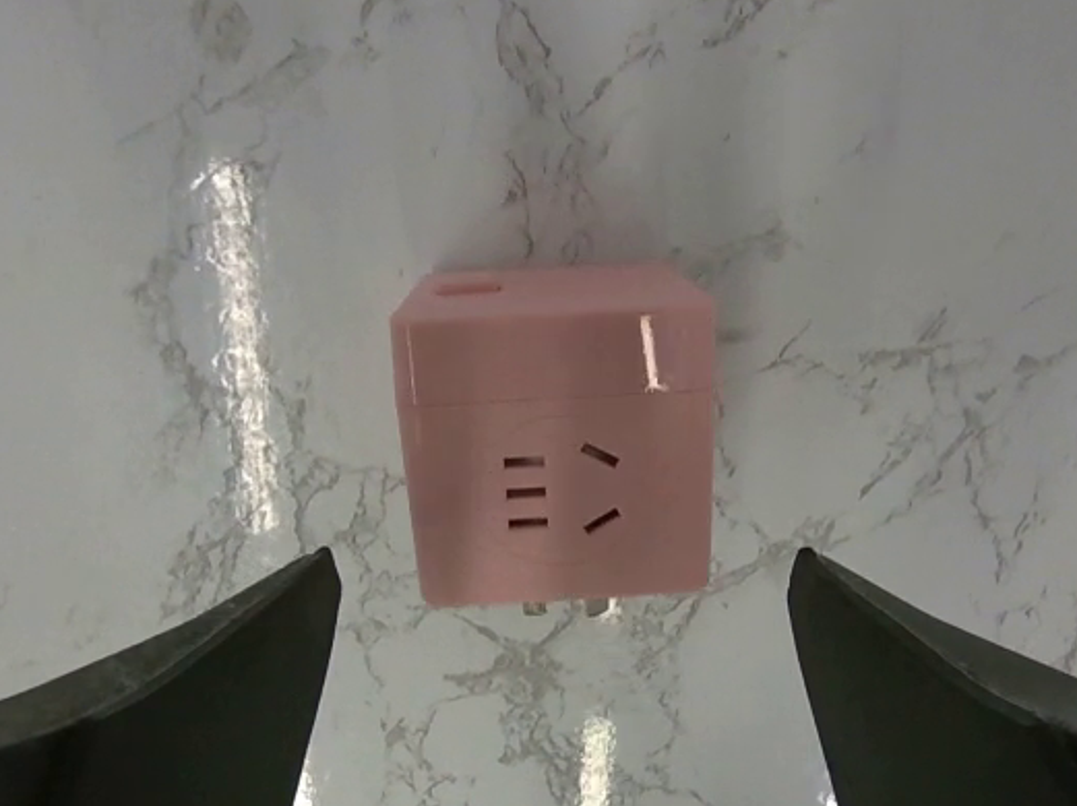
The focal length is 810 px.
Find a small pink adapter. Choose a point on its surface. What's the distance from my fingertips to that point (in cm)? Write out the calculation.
Where the fingertips would meet: at (560, 575), depth ~ 14.9 cm
Small pink adapter: at (555, 387), depth ~ 14.5 cm
Forward = object depth - fingertip depth = 14.5 - 14.9 = -0.4 cm
Right of the fingertips ~ -0.1 cm
Down from the fingertips ~ -3.4 cm
Straight-line distance = sqrt(forward**2 + right**2 + down**2) = sqrt((-0.4)**2 + (-0.1)**2 + (-3.4)**2) = 3.4 cm
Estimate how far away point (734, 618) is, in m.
0.24
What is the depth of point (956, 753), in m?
0.09
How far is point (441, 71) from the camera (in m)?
0.18
